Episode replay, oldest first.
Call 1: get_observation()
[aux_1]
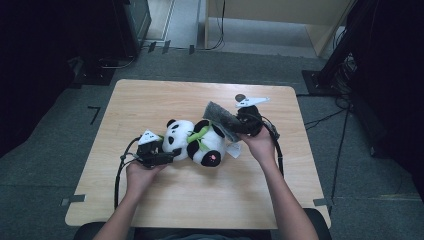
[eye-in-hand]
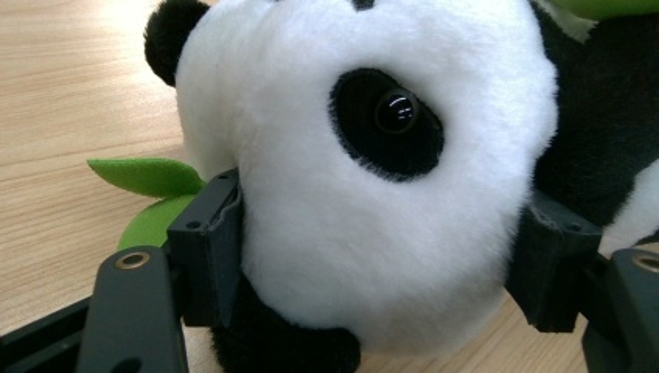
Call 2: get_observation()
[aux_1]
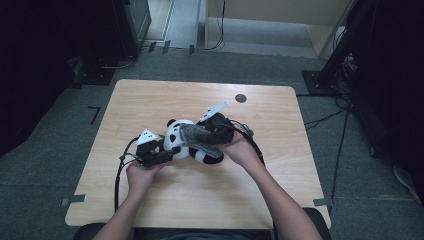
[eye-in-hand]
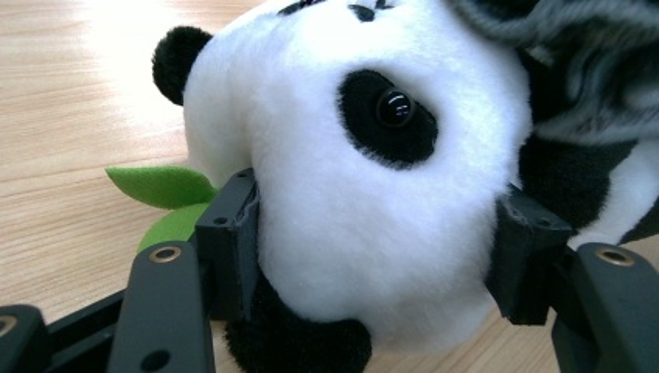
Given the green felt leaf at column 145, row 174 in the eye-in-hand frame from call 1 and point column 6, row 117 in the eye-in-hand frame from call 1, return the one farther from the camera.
Point column 6, row 117 in the eye-in-hand frame from call 1.

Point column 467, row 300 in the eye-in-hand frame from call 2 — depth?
8.5cm.

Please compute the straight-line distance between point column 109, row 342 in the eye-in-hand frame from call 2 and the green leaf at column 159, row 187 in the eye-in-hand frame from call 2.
6.2cm.

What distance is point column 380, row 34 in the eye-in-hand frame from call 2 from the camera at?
9.0cm.

